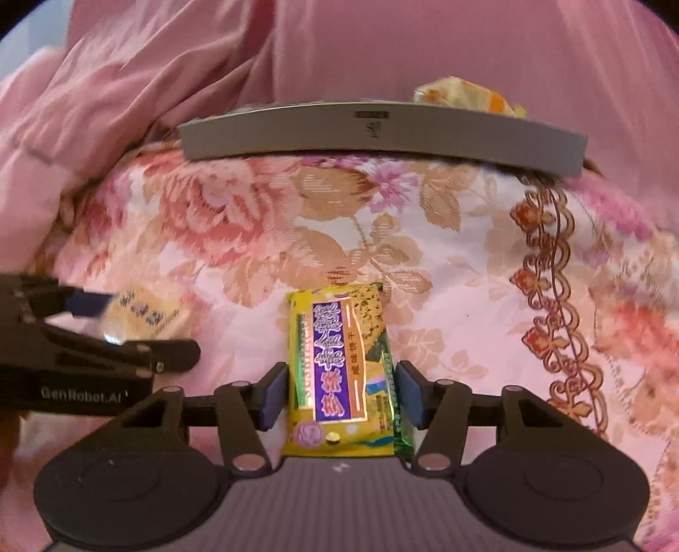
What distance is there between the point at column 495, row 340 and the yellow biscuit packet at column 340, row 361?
9.0 cm

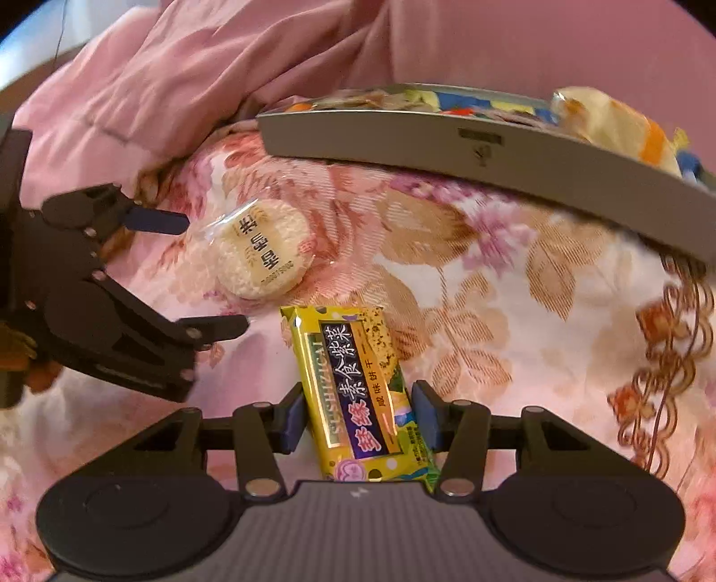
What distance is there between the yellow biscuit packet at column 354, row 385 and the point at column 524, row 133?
13.4 cm

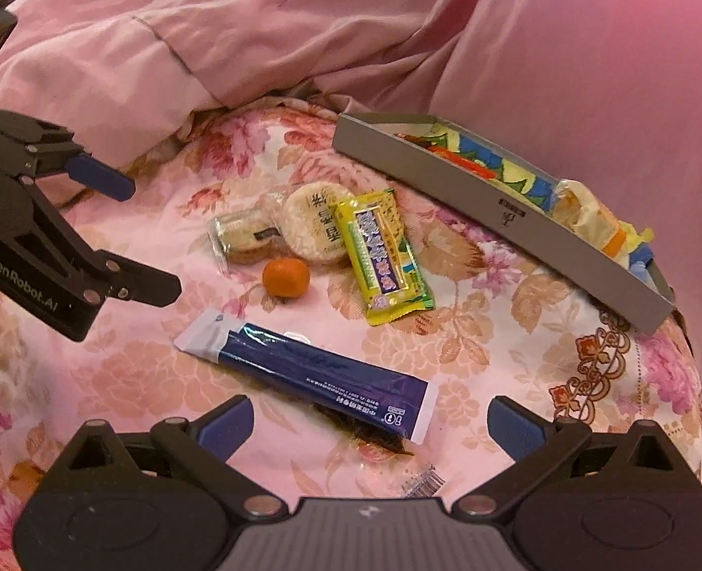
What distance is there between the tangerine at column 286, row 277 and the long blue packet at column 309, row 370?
7.8 cm

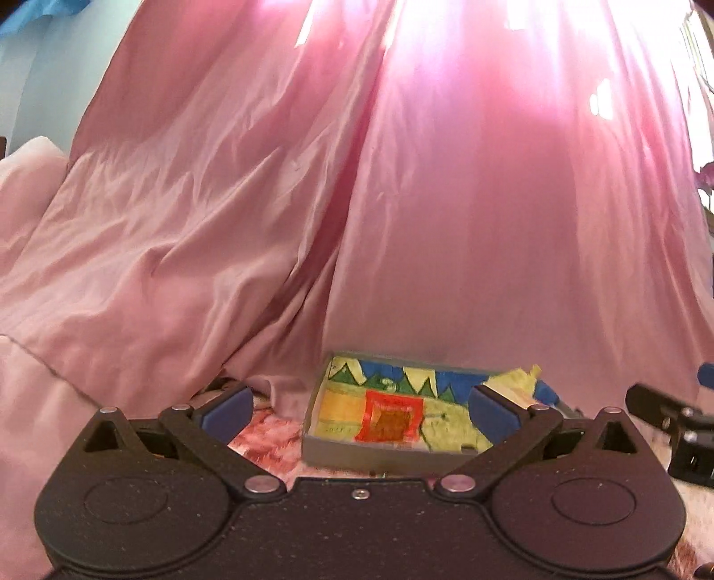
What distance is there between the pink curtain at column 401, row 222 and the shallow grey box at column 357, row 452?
30.6 cm

